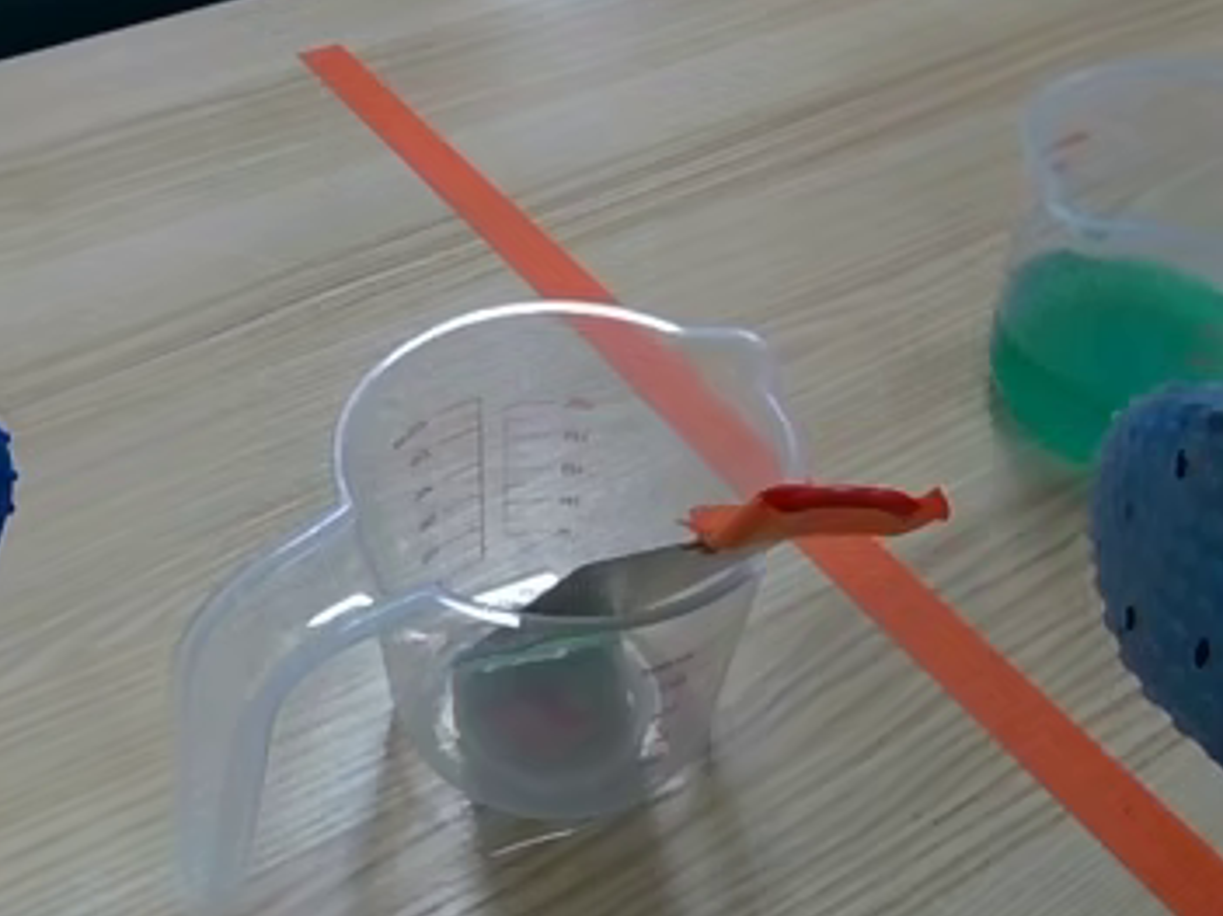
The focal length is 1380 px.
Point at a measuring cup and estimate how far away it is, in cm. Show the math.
Position in the image: (506, 454)
Edge pixels: (403, 347), (531, 818)
Apparent size = √((531 - 403)² + (818 - 347)²) = 488 px
Real size ≈ 10.7 cm
Distance from the camera = focal length · real size / apparent size = 1380 · 10.7 / 488 = 30.3 cm
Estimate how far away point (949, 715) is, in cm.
32.6
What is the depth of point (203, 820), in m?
0.265
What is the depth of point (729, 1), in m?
0.605
